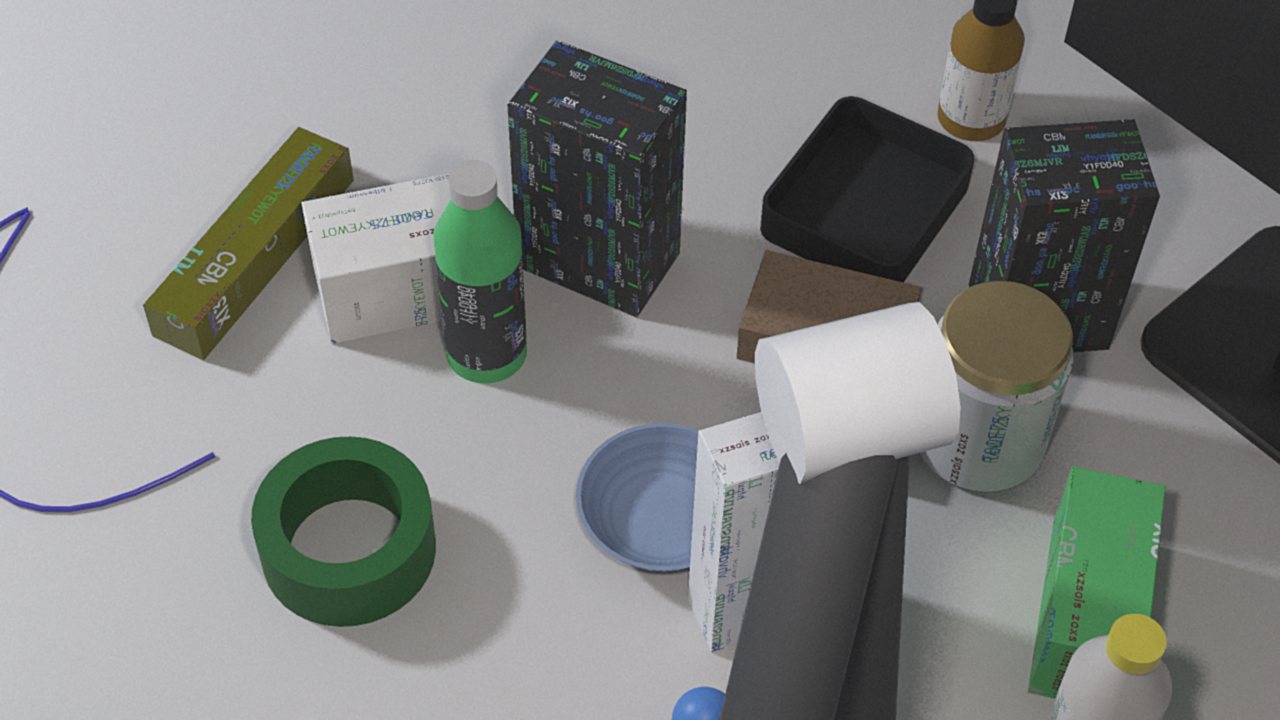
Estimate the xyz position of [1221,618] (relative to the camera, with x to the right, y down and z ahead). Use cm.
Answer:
(36.7, 16.3, 129.1)

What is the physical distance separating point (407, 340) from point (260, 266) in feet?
0.377

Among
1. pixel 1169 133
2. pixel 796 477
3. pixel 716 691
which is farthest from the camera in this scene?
pixel 1169 133

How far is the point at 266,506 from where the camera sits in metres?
1.275

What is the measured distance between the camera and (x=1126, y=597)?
1221mm

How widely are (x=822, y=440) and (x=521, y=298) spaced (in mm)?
532

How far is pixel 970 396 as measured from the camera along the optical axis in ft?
4.146

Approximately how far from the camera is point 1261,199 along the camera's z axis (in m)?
1.498

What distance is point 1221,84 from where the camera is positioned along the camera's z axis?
132.1 cm

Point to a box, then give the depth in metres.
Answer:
(377,256), 1.363 metres

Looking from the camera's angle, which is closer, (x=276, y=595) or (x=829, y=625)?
(x=829, y=625)

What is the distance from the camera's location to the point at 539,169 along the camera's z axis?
4.434ft

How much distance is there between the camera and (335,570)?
4.097ft

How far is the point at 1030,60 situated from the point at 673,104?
39.0cm

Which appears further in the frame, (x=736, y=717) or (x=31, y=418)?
(x=31, y=418)

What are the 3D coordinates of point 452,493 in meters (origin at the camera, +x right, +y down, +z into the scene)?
(-0.123, 0.087, 1.339)

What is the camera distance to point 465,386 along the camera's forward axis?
4.561ft

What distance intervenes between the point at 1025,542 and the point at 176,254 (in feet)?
2.050
